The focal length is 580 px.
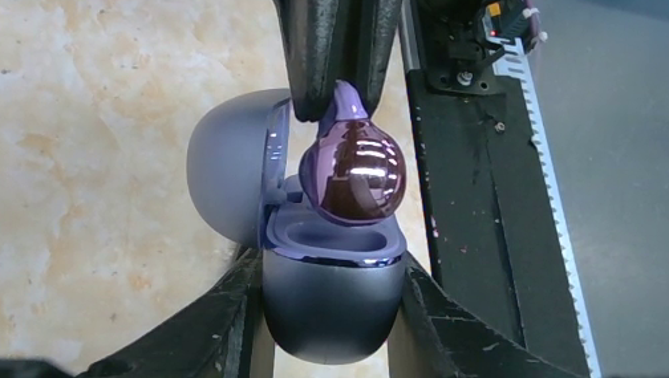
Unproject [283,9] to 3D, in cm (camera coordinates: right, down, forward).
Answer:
(-1.1, -3.8, 12.0)

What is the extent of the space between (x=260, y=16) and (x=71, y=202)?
0.214 meters

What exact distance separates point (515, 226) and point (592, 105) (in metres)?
0.179

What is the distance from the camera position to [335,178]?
0.099m

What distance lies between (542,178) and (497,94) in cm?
8.4

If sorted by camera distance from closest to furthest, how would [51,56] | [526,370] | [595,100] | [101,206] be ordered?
1. [526,370]
2. [101,206]
3. [51,56]
4. [595,100]

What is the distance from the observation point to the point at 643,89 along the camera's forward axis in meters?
0.596

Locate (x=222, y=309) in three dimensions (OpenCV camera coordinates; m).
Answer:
(-0.019, 0.021, 0.098)

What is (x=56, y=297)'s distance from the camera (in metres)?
0.338

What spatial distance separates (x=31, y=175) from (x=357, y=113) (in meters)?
0.324

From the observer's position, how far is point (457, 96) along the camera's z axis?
0.504 m

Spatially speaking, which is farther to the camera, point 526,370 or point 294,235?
point 294,235

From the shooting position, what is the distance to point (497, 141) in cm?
49.7

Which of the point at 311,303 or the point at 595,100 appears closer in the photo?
the point at 311,303

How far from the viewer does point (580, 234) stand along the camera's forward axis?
0.490m

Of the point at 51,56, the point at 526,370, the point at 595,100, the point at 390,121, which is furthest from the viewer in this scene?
the point at 595,100

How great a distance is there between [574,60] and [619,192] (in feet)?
0.474

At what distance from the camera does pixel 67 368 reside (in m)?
0.328

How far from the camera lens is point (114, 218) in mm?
368

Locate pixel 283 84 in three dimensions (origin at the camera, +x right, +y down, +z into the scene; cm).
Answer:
(-4.1, -8.3, 45.4)

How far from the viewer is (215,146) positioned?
0.336ft

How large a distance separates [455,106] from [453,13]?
0.085 m
